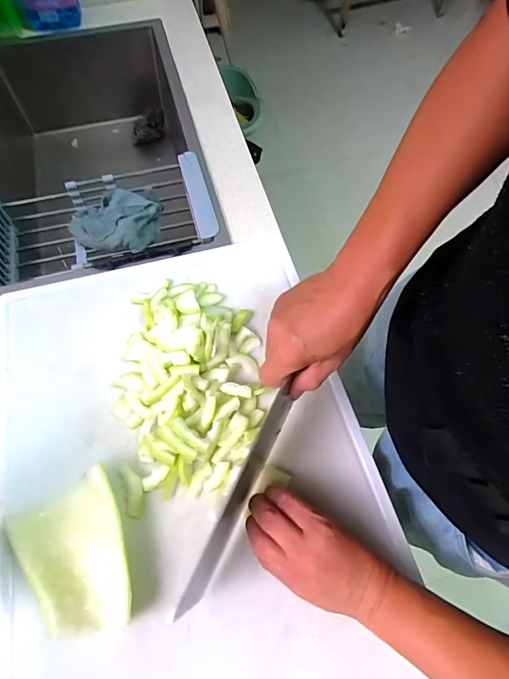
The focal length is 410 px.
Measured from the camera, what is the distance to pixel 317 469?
44.8 cm

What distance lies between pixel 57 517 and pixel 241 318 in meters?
0.292

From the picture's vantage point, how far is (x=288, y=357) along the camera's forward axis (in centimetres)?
33.8

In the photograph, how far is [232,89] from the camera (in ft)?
5.124

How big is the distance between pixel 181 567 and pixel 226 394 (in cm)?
17.9

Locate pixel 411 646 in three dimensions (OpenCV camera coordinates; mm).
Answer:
(125, 243, 329)

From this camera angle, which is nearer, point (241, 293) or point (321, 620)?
point (321, 620)

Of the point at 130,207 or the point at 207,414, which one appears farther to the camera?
the point at 130,207

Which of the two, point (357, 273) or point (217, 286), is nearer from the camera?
point (357, 273)

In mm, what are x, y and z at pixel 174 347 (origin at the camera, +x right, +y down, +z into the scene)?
(-92, 9, 479)

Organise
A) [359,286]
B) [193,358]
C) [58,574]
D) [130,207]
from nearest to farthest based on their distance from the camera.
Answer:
1. [359,286]
2. [58,574]
3. [193,358]
4. [130,207]

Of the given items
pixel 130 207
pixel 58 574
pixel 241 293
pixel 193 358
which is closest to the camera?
pixel 58 574

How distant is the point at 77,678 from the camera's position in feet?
1.188

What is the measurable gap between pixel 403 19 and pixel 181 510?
2725 mm

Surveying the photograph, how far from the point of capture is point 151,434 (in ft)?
1.468

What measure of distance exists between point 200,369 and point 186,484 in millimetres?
130

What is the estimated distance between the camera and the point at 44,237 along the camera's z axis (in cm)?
73.5

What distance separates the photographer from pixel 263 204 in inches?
25.53

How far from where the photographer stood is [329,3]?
7.259ft

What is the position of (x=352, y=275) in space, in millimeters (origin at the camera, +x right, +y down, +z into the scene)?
(78, -51, 330)

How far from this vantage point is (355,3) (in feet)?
7.147

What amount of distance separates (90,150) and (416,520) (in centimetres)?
103.8

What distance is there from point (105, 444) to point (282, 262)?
1.086ft
